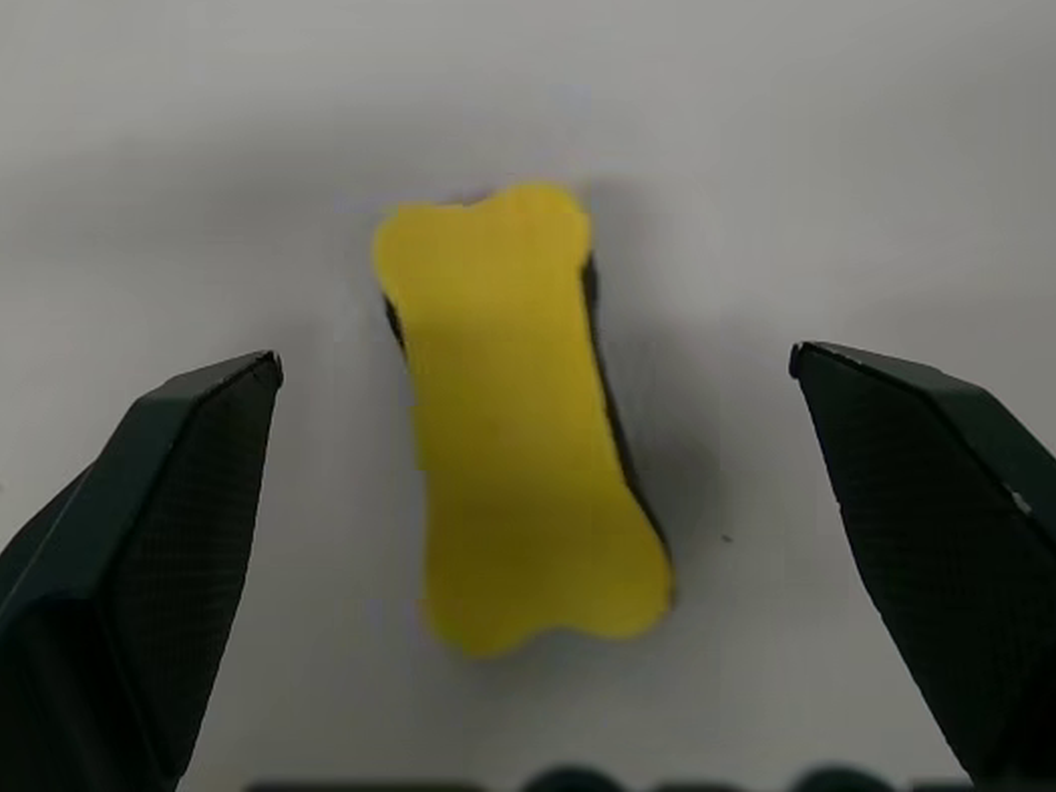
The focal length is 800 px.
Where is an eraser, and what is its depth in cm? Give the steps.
Pixel: (517, 423)
Edges: (492, 196), (555, 630)
Size in the image = √((555 - 492)² + (630 - 196)²) = 439 px
Real size ≈ 6.1 cm
Distance = focal length × real size / size in the image = 800 × 6.1 / 439 = 11.1 cm
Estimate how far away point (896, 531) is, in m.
0.081
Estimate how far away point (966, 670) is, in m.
0.070
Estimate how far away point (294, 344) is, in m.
0.135
